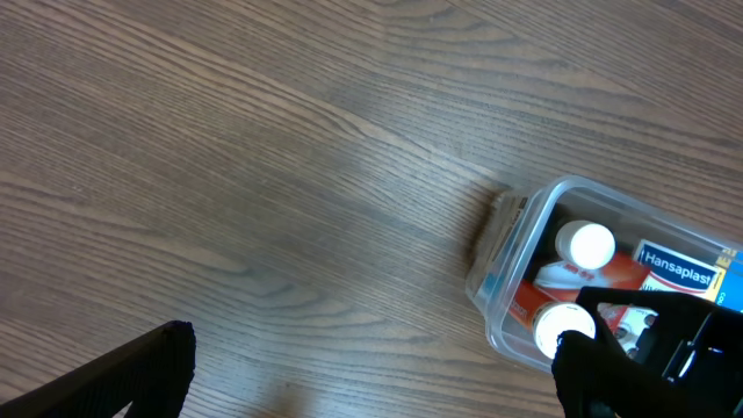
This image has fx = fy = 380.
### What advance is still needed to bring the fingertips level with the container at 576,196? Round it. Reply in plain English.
For the fingertips to be even with the container at 576,196, the arm must advance 17 cm.

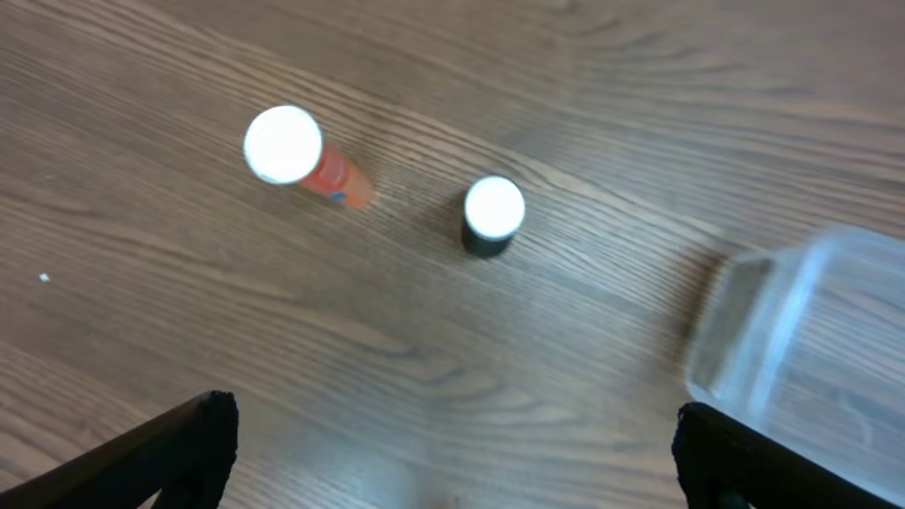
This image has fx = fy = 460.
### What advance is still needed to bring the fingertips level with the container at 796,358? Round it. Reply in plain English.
For the fingertips to be even with the container at 796,358, the arm must advance 19 cm.

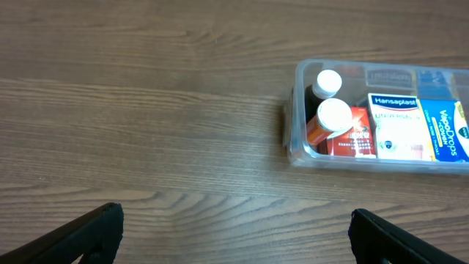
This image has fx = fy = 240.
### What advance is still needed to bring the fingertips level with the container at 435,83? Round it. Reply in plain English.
For the fingertips to be even with the container at 435,83, the arm must advance 26 cm.

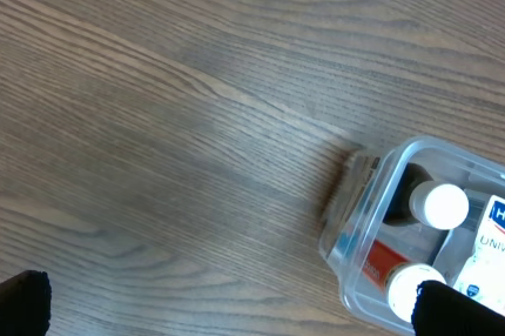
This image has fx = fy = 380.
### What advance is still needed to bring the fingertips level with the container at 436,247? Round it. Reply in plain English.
For the fingertips to be even with the container at 436,247, the arm must advance 22 cm.

